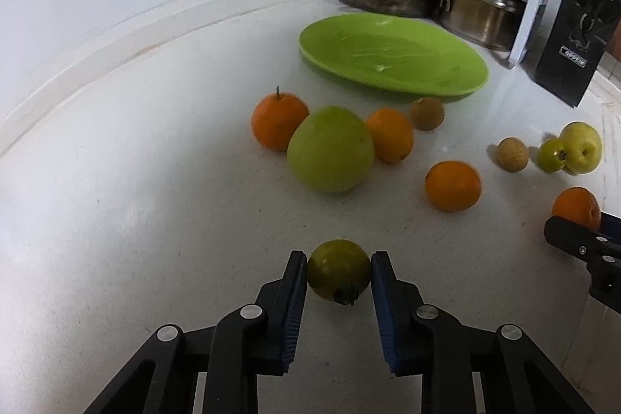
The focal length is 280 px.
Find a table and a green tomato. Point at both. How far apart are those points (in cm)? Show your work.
Table: at (111, 197), depth: about 16.1 cm
Green tomato: at (339, 274), depth: about 10.6 cm
Gap in the image plane: about 17.2 cm
Depth gap = 16.1 - 10.6 = 5.5 cm
Distance = sqrt(gap in the image plane^2 + depth gap^2) = sqrt(17.2^2 + 5.5^2) = 18.1 cm
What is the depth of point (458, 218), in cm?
16.8
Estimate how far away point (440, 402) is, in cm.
4.3
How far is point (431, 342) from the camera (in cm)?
6.3
